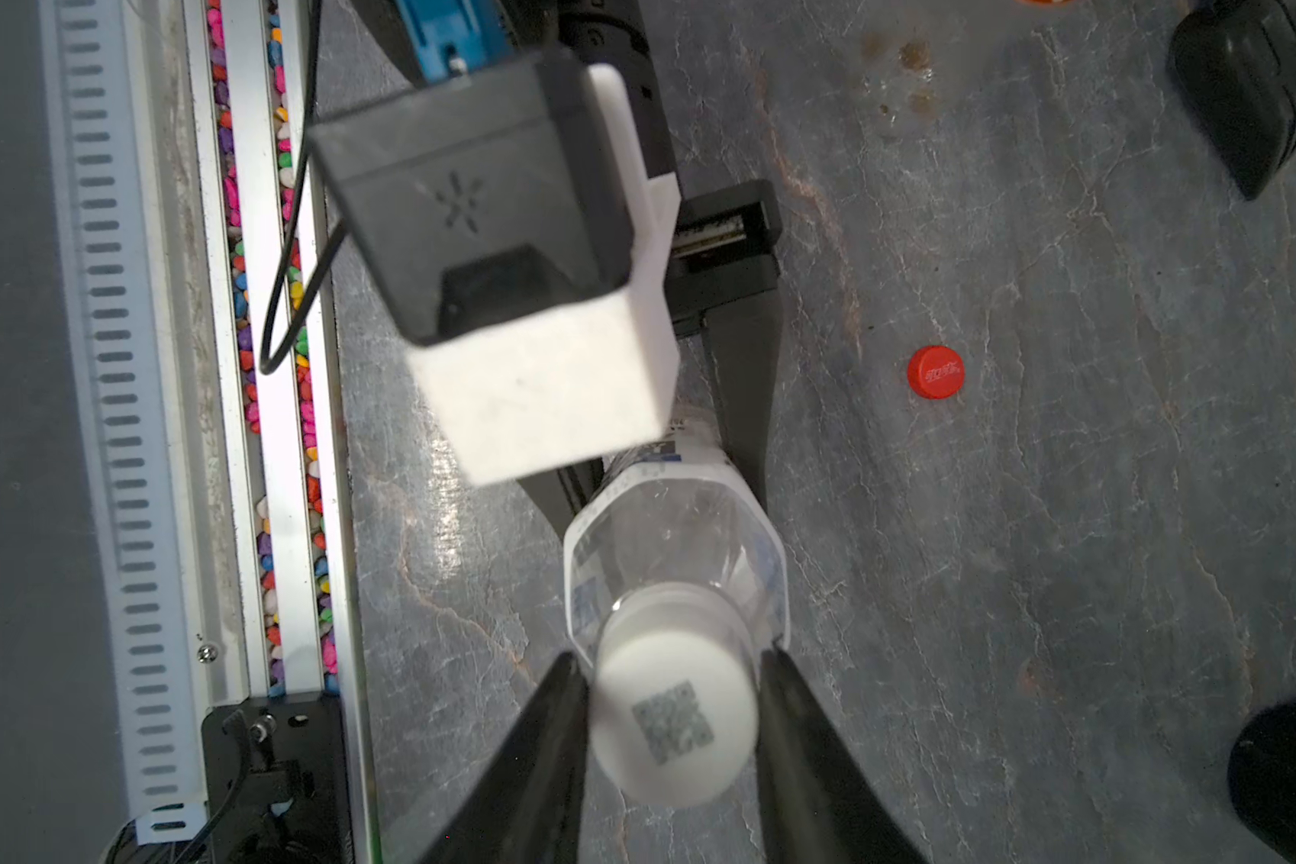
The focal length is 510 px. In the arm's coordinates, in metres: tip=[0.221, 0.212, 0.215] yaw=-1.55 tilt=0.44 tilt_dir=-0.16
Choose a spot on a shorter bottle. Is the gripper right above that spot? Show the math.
Shorter bottle: at (686, 703)
Going straight down, the gripper lands at: (670, 686)
Offset right in the image ≈ 0.002 m
Offset up in the image ≈ 0.002 m
Image right, in the arm's axes = (cos(yaw), sin(yaw)) = (cos(-1.55), sin(-1.55)) = (0.021, -1.000)
Image up, in the arm's axes = (-sin(yaw), cos(yaw)) = (1.000, 0.021)
Move = offset right × image right + offset up × image up = 0.002 × (0.021, -1.000) + 0.002 × (1.000, 0.021) = (0.002, -0.002) m
New position = tip + move = (0.221, 0.212) + (0.002, -0.002) = (0.223, 0.210) m
Distance to move = √(0.002² + (-0.002)²) = 0.003 m
Lined up (within 0.02 m)? 0.003 < 0.02, so yes
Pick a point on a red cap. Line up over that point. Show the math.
Red cap: at (935, 369)
Going straight down, the gripper lands at: (670, 686)
Offset right in the image ≈ 0.168 m
Offset up in the image ≈ 0.059 m
Image right, in the arm's axes = (cos(yaw), sin(yaw)) = (cos(-1.55), sin(-1.55)) = (0.021, -1.000)
Image up, in the arm's axes = (-sin(yaw), cos(yaw)) = (1.000, 0.021)
Move = offset right × image right + offset up × image up = 0.168 × (0.021, -1.000) + 0.059 × (1.000, 0.021) = (0.063, -0.167) m
New position = tip + move = (0.221, 0.212) + (0.063, -0.167) = (0.284, 0.045) m
Distance to move = √(0.063² + (-0.167)²) = 0.178 m
Already lined up (within 0.02 m)? 0.178 ≥ 0.02, so no
